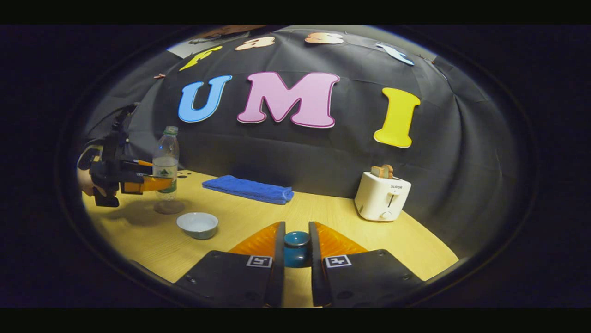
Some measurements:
- Less than 0.7 meters from the camera: is that where the spot at pixel (237, 219) is? Answer yes or no.
- yes
- Check which of the folded blue cloth seen at (249, 189) and the pale bowl seen at (197, 225) is farther from the camera.
- the folded blue cloth
- Work out how far the dark blue lid seen at (297, 247) is from the camera's viewpoint. Measure in m.
- 0.104 meters
- Looking at this photo, what's the depth of the wooden table seen at (258, 218)? Measure in m.
- 0.351 meters
- Please give distance of the folded blue cloth seen at (249, 189) from the wooden table seen at (258, 218). Measure in m.
- 0.181 meters
- Work out how far the white toaster seen at (382, 196) is from the camera's viewpoint. Measure in m.
- 0.319 meters
- Which one is deeper in the image, the spot at pixel (256, 253) or the spot at pixel (216, 138)?
- the spot at pixel (216, 138)
